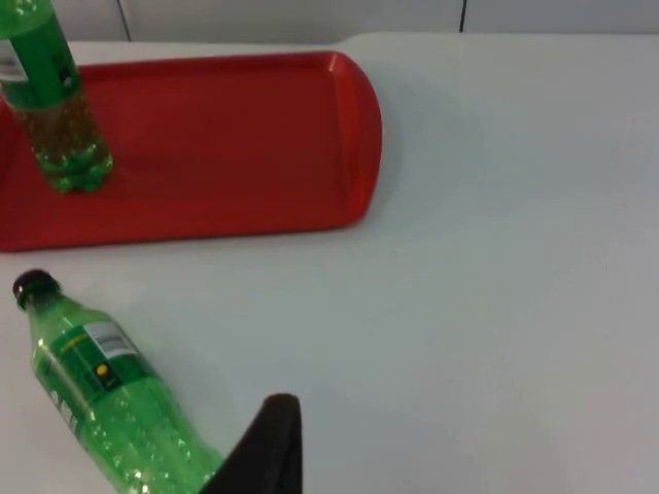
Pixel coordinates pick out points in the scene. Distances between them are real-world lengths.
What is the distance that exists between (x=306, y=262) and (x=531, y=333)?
0.592 feet

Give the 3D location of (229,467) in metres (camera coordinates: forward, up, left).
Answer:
(0.087, -0.028, 0.014)

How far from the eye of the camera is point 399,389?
17.02 inches

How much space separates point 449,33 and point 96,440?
1.879ft

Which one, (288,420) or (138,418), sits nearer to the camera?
(288,420)

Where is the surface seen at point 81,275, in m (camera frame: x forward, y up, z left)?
(0.512, -0.008, 0.199)

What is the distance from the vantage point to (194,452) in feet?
1.233

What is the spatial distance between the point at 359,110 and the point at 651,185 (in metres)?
0.265

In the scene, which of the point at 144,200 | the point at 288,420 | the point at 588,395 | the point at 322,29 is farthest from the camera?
the point at 322,29

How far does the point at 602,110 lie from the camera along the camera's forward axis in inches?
24.20

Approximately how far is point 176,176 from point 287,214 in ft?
0.381

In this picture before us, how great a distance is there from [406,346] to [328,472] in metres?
0.108

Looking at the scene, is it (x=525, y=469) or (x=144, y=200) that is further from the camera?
(x=144, y=200)

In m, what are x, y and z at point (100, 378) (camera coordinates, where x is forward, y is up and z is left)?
(0.384, -0.069, 0.138)

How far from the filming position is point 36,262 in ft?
1.713

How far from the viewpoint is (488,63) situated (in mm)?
673

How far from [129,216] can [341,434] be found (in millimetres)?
272

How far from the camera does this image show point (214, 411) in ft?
1.404

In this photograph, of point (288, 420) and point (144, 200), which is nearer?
point (288, 420)

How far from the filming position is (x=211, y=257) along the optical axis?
517 mm

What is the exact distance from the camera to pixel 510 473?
0.392m

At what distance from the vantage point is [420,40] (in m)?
0.708

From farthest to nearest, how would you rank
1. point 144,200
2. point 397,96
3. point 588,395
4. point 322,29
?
point 322,29 > point 397,96 > point 144,200 > point 588,395
